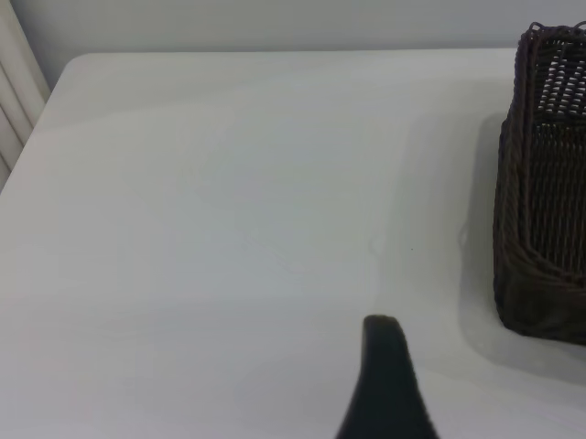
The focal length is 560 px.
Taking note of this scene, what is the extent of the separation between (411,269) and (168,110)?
12.94 inches

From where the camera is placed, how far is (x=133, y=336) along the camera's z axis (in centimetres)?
44.5

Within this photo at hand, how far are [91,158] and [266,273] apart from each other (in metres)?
0.24

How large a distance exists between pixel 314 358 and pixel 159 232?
0.618 ft

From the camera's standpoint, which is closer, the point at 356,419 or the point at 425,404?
the point at 356,419

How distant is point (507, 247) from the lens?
1.256ft

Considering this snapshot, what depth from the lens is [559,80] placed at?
0.56m

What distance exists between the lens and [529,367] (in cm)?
42.3

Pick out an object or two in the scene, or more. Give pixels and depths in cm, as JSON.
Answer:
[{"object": "black basket", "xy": [545, 192], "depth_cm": 52.1}]

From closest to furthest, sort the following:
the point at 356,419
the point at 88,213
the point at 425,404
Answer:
the point at 356,419 → the point at 425,404 → the point at 88,213

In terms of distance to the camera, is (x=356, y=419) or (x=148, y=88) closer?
(x=356, y=419)

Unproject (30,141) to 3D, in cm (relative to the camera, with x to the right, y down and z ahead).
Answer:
(-28.3, -9.0, 59.7)

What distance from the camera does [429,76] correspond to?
0.66m

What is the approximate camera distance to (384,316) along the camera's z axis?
17.73 inches

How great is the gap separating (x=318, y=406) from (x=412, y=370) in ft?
0.25

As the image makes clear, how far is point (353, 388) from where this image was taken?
413 mm

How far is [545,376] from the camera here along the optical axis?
0.42 meters

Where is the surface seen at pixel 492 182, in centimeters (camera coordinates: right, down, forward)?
(18.7, -4.3, 54.8)
